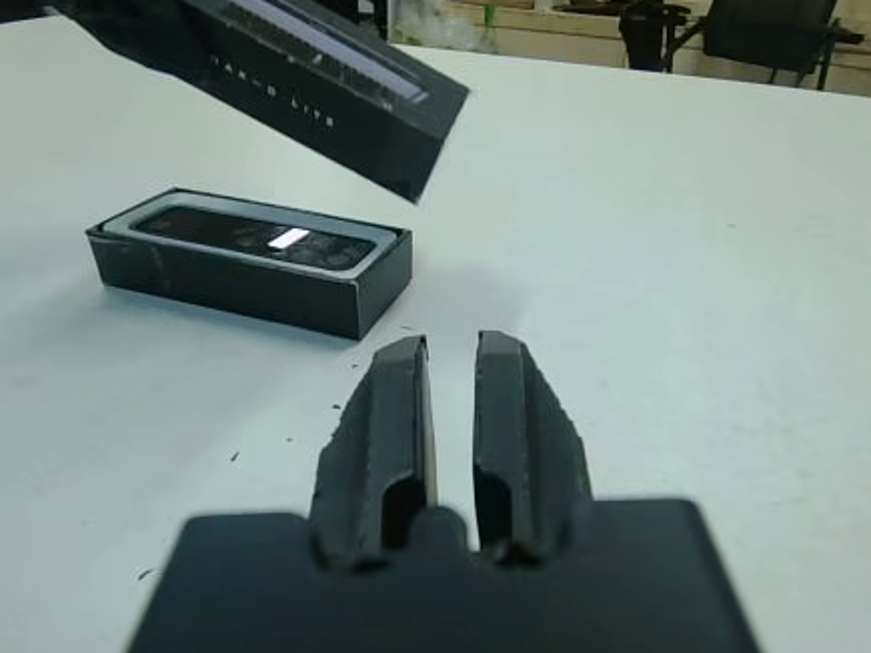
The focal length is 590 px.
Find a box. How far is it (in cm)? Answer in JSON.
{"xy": [317, 271], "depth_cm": 20.2}
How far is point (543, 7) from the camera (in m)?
2.468
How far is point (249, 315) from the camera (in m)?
0.218
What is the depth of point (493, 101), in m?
0.498
